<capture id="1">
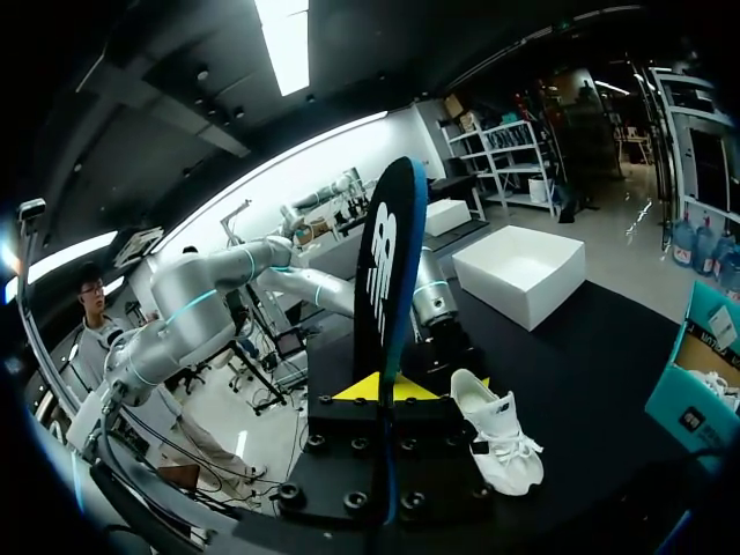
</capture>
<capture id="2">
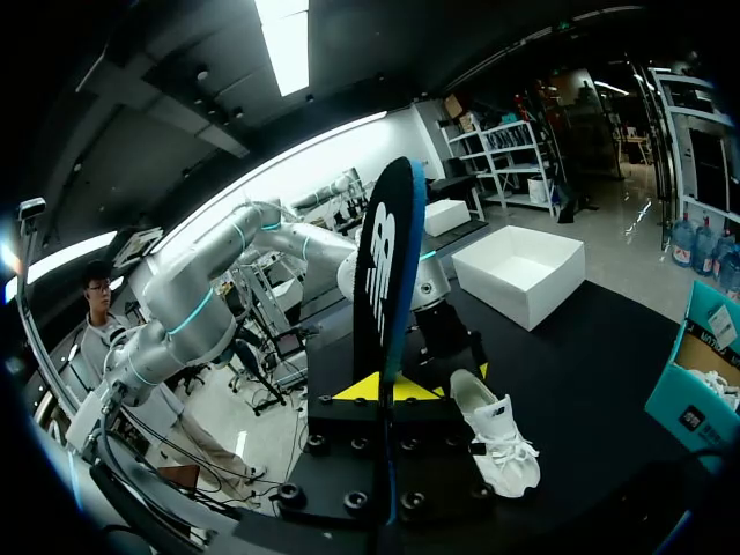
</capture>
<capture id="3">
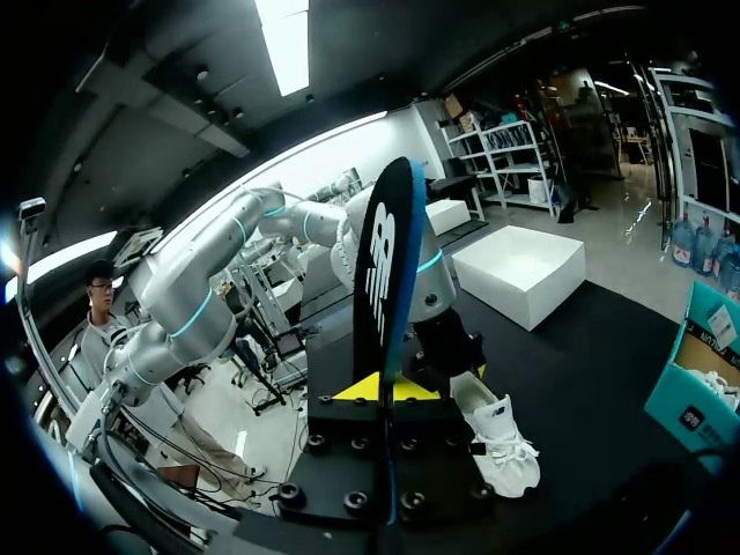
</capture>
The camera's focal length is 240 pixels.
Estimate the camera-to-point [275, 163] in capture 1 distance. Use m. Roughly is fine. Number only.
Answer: 3.9
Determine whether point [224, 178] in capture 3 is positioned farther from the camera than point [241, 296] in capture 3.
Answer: Yes
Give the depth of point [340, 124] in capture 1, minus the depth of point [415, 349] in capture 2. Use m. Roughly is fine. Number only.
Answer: 3.2
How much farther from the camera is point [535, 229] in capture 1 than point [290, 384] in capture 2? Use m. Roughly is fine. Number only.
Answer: 0.8
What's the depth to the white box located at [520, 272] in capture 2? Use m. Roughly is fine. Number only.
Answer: 0.8
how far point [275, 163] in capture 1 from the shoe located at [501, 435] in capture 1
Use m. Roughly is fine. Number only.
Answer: 5.0
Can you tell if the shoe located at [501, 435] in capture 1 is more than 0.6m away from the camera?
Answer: No
